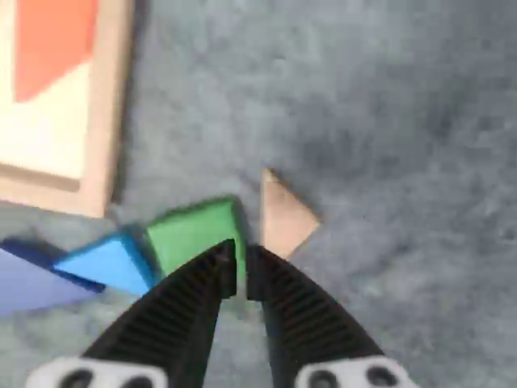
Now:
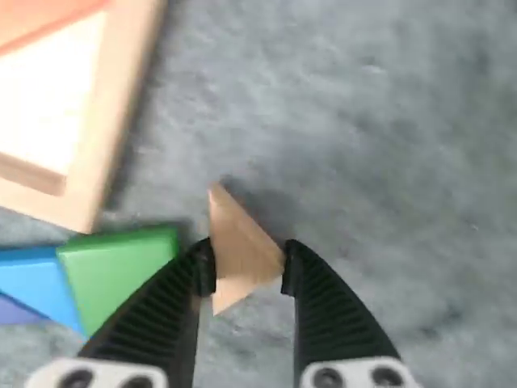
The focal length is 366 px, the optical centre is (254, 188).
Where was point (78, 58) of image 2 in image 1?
[78, 93]
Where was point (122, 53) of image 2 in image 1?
[105, 82]
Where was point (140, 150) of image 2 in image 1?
[132, 152]
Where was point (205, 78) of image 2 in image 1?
[167, 91]
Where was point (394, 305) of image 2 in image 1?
[352, 245]
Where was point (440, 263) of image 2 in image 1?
[377, 202]
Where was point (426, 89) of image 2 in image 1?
[324, 69]
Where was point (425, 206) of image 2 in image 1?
[351, 157]
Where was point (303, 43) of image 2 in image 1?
[229, 54]
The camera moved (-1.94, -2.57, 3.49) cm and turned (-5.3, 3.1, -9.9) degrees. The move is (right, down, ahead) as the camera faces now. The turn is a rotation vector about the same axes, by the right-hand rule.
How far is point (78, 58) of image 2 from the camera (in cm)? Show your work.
Same point in image 1: (78, 93)
Lens distortion: small
Without the rotation = (78, 93) rotated by (5.3, -3.1, 9.9) degrees = (70, 20)
Parallax in y = 20 - 58 = -38 px
Pixels from centre = 20 - 188 = -168 px
Depth = (focal length · move down - pixels from centre · move ahead) / parallax = (366 · (-2.57) - (-168) · 3.49) / (-38) = (-940.62 - (-586.32)) / (-38) = -354.3 / (-38) = 9.3 cm
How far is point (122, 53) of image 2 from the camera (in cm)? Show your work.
Same point in image 1: (105, 82)
Lens distortion: small
Without the rotation = (105, 82) rotated by (5.3, -3.1, 9.9) degrees = (101, 14)
Parallax in y = 14 - 53 = -39 px
Pixels from centre = 14 - 188 = -174 px
Depth = (focal length · move down - pixels from centre · move ahead) / parallax = (366 · (-2.57) - (-174) · 3.49) / (-39) = (-940.62 - (-607.26)) / (-39) = -333.36 / (-39) = 8.5 cm
